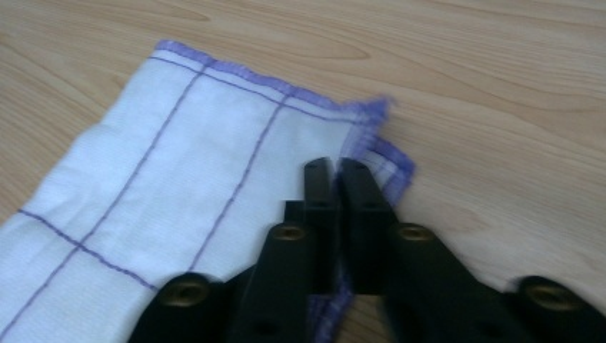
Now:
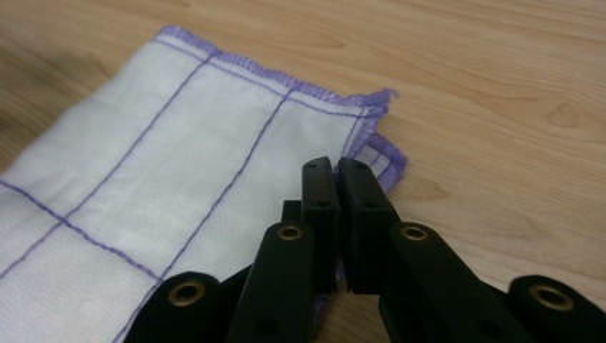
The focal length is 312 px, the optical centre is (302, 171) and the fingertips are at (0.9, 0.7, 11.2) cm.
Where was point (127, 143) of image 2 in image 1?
[133, 164]
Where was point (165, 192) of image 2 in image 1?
[170, 211]
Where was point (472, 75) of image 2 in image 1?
[514, 84]
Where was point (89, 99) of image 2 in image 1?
[95, 122]
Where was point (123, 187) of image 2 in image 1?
[132, 209]
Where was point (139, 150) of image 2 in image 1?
[144, 170]
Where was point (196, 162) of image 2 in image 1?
[199, 179]
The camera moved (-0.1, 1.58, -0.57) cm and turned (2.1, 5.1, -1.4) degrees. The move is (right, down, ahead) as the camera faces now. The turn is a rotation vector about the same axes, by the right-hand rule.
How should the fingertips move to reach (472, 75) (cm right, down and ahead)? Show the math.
Same point in image 1: (514, 84)
Lens distortion: small
Corrected for the turn = (514, 84) rotated by (-2.1, -5.1, 1.4) degrees = (476, 105)
Disparity in y = 105 - 75 = 30 px
Pixels from centre = 105 - 171 = -66 px
Depth = (focal length * move down - pixels from centre * move ahead) / disparity = (312 * 1.58 - (-66) * (-0.57)) / 30 = (492.96 - 37.62) / 30 = 455.34 / 30 = 15.2 cm
Right of the camera = (x - centre x) * depth / focal length = (472 - 302) * 15.2 / 312 = 8.3 cm
Down from the camera = (y - centre y) * depth / focal length = (75 - 171) * 15.2 / 312 = -4.7 cm
From the fingertips = (right, down, depth) - fingertips = (8.3, -4.7, 15.2) - (0.9, 0.7, 11.2) = (7.4, -5.4, 4.0) cm
Between the fingers? no
